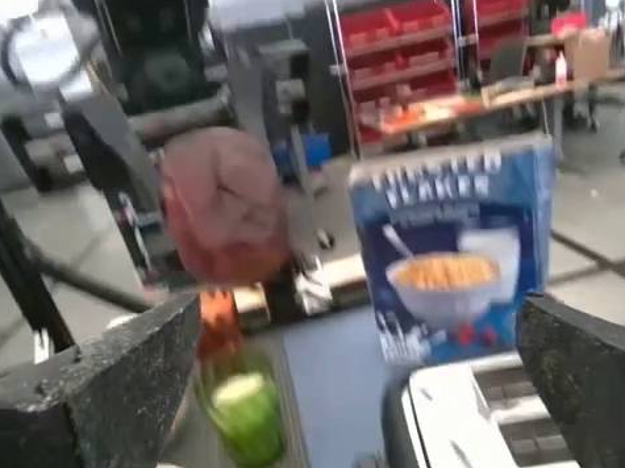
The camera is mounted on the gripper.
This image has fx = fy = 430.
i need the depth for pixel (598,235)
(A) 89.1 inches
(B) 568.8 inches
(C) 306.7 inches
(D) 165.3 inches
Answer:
A
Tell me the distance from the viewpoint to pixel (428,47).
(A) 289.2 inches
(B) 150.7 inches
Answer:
B
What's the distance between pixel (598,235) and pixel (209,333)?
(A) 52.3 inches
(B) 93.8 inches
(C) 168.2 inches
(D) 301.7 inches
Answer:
B
